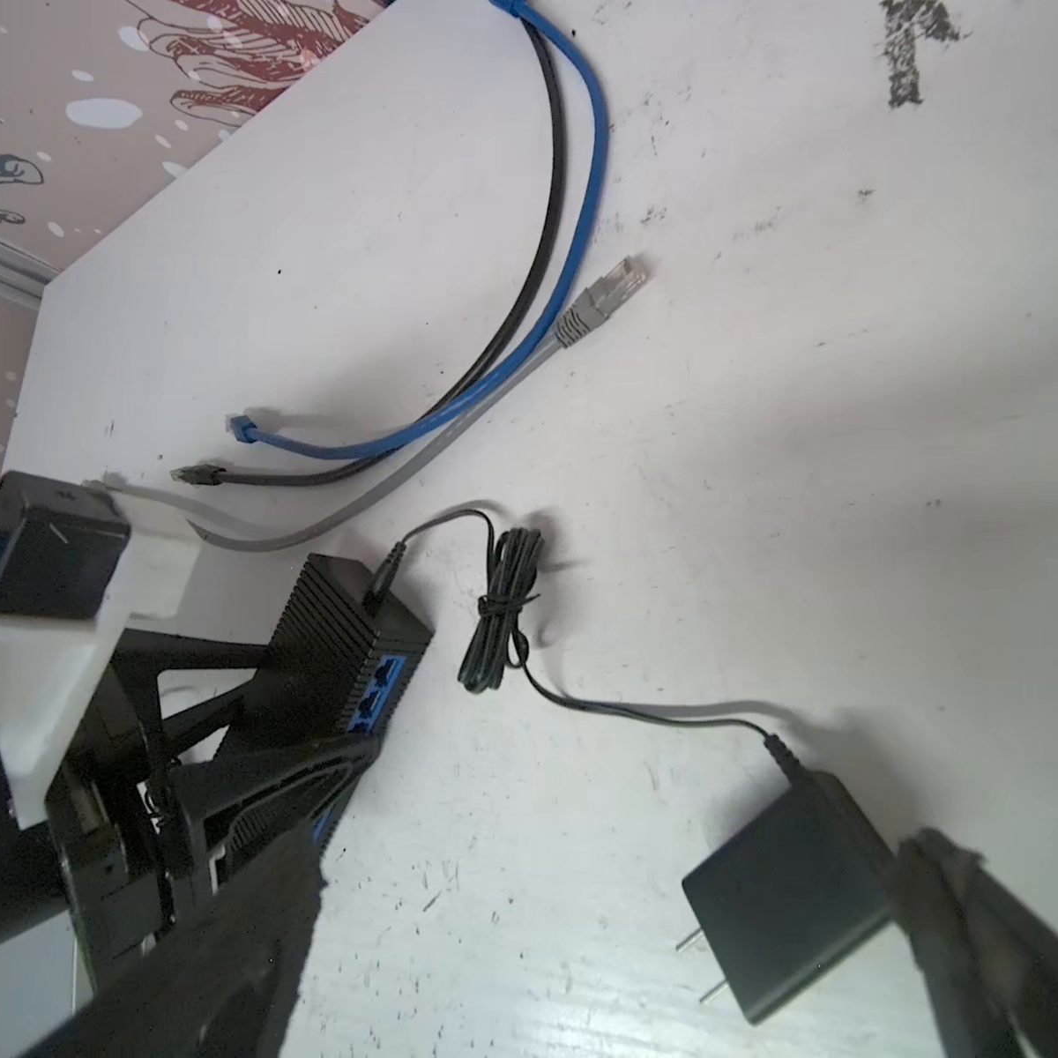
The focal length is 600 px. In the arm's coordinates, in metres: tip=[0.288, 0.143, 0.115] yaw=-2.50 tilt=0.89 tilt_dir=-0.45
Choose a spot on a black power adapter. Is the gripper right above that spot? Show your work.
Black power adapter: at (786, 906)
Spot straight below the gripper: (774, 789)
Gap right in the picture ≈ 0.008 m
Gap up in the picture ≈ -0.023 m
Picture right, in the arm's axes = (cos(yaw), sin(yaw)) = (cos(-2.50), sin(-2.50)) = (-0.801, -0.598)
Picture up, in the arm's axes = (-sin(yaw), cos(yaw)) = (0.598, -0.801)
Move = gap right * picture right + gap up * picture up = 0.008 * (-0.801, -0.598) + (-0.023) * (0.598, -0.801) = (-0.020, 0.014) m
New position = tip + move = (0.288, 0.143) + (-0.020, 0.014) = (0.268, 0.157) m
Distance to move = sqrt((-0.020)^2 + 0.014^2) = 0.024 m
Lined up (within 0.02 m)? 0.024 >= 0.02, so no
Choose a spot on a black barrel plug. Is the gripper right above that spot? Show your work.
Black barrel plug: at (380, 578)
Spot straight below the gripper: (774, 789)
Gap right in the picture ≈ -0.163 m
Gap up in the picture ≈ 0.074 m
Picture right, in the arm's axes = (cos(yaw), sin(yaw)) = (cos(-2.50), sin(-2.50)) = (-0.801, -0.598)
Picture up, in the arm's axes = (-sin(yaw), cos(yaw)) = (0.598, -0.801)
Move = gap right * picture right + gap up * picture up = -0.163 * (-0.801, -0.598) + 0.074 * (0.598, -0.801) = (0.175, 0.038) m
New position = tip + move = (0.288, 0.143) + (0.175, 0.038) = (0.463, 0.181) m
Distance to move = sqrt(0.175^2 + 0.038^2) = 0.179 m
Lined up (within 0.02 m)? 0.179 >= 0.02, so no
